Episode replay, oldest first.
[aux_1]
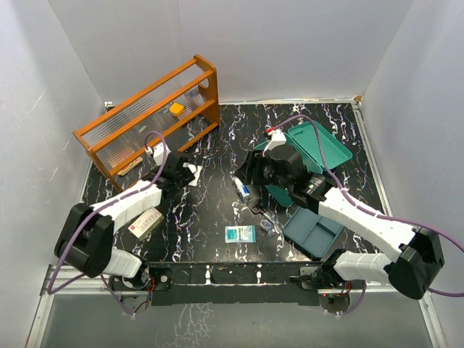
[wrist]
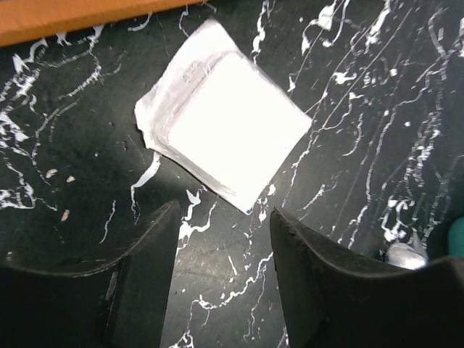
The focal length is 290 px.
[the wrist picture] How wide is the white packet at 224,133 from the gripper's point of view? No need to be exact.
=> about 108 millimetres
